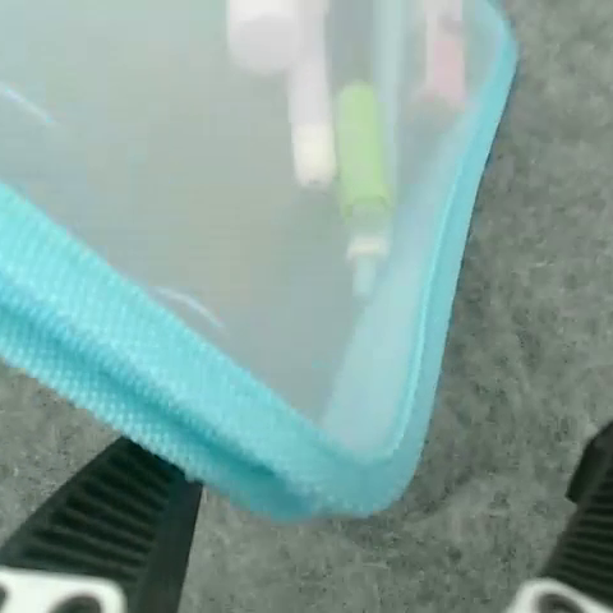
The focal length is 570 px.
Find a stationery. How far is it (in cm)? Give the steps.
Pixel: (362, 166)
Endpoints: (337, 149), (385, 146)
Span in pixels = sqrt((385 - 337)^2 + (149 - 146)^2) = 48 px
True span ≈ 1.5 cm
Distance from the camera = focal length * true span / span in pixels = 570 * 1.5 / 48 = 17.8 cm
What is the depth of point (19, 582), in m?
0.066
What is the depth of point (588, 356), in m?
0.214
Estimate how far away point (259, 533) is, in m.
0.191
